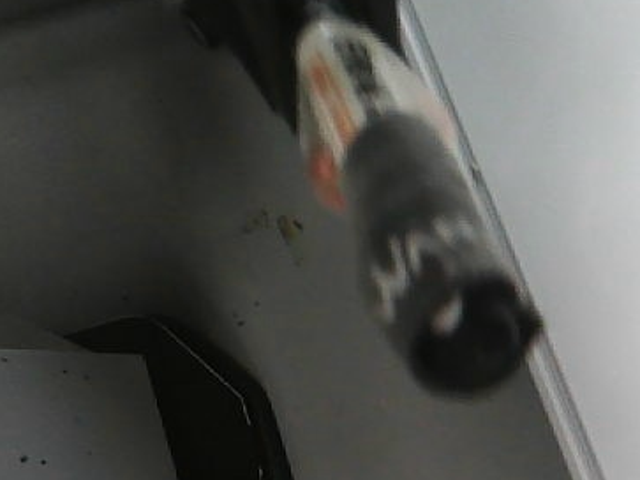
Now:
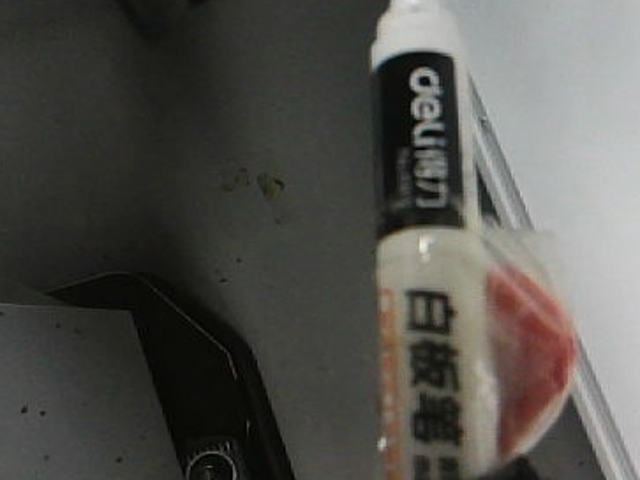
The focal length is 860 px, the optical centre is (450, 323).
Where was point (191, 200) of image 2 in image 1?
[209, 243]
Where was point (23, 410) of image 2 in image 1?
[23, 459]
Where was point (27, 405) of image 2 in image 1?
[27, 454]
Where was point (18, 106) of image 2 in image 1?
[41, 149]
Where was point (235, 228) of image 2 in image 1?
[252, 271]
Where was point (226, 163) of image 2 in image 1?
[245, 206]
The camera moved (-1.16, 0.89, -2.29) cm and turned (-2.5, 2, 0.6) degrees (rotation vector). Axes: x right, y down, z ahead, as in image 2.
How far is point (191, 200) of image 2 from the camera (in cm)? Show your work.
In image 1: (209, 243)
Lens distortion: small
Without the rotation = (209, 243) rotated by (2.5, -2, -0.6) degrees = (174, 207)
Parallax in x = 174 - 191 = -17 px
Pixels from centre = 174 - 450 = -276 px
Depth = (focal length * move right - pixels from centre * move ahead) / parallax = (860 * (-1.16) - (-276) * (-2.29)) / (-17) = (-997.6 - 632.04) / (-17) = -1629.64 / (-17) = 95.9 cm
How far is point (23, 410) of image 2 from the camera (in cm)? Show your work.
In image 1: (23, 459)
Lens distortion: small
Without the rotation = (23, 459) rotated by (2.5, -2, -0.6) degrees = (-11, 428)
Parallax in x = -11 - 23 = -34 px
Pixels from centre = -11 - 450 = -461 px
Depth = (focal length * move right - pixels from centre * move ahead) / parallax = (860 * (-1.16) - (-461) * (-2.29)) / (-34) = (-997.6 - 1055.69) / (-34) = -2053.29 / (-34) = 60.4 cm
